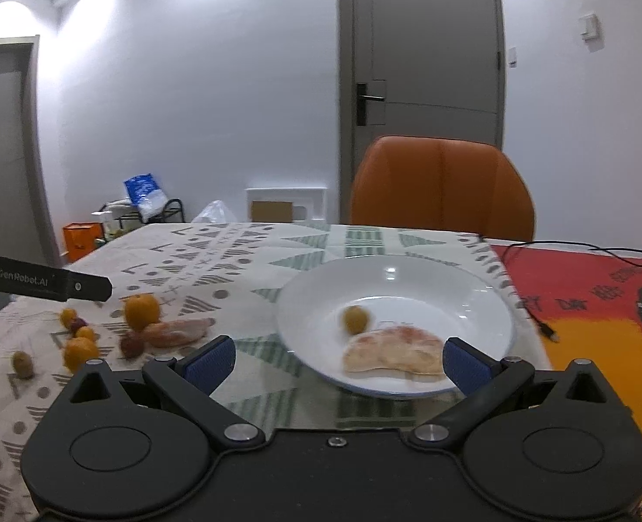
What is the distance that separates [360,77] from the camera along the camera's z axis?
1.482m

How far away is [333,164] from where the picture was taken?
1.694 m

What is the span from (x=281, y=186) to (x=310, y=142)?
0.297 m

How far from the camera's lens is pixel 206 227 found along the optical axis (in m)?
0.598

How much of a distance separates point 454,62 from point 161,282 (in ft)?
5.559

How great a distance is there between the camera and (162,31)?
4.875ft

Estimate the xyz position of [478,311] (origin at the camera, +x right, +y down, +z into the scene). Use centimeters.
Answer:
(14.6, 4.7, 27.5)

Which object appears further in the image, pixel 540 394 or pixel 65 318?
pixel 65 318

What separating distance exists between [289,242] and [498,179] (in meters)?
0.574

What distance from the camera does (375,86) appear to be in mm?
1490

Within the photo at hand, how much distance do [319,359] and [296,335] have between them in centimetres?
2.7

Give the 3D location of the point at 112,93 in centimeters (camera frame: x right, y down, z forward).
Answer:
(-146.3, -115.3, 169.0)

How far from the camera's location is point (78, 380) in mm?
67

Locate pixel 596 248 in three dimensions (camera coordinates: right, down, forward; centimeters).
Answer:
(54.5, -2.5, 47.1)

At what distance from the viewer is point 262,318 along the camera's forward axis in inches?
12.49

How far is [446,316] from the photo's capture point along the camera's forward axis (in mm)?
297

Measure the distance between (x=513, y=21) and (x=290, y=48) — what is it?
1.189m

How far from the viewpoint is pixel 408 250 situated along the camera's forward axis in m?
0.455

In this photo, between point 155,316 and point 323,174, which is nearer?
point 155,316

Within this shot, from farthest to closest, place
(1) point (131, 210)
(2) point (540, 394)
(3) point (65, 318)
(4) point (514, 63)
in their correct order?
(1) point (131, 210), (4) point (514, 63), (3) point (65, 318), (2) point (540, 394)

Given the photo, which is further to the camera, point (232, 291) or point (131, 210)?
point (131, 210)

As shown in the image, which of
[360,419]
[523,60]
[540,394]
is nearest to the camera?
[540,394]

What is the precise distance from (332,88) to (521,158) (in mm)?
1017
